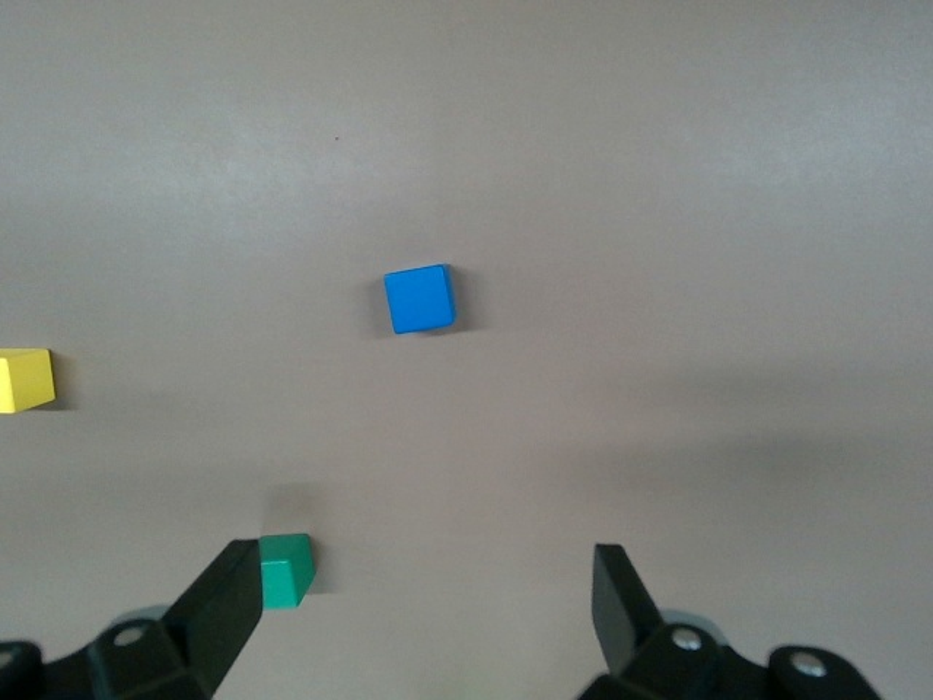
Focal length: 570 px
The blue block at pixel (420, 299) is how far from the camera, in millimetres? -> 453 mm, roughly.
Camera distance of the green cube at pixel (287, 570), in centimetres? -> Roughly 51.0 cm from the viewpoint.
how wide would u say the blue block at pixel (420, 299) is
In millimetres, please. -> Looks like 54 mm.
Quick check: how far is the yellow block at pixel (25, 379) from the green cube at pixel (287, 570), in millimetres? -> That's roughly 292 mm.
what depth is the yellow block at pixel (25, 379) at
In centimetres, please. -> About 50.3 cm from the camera.
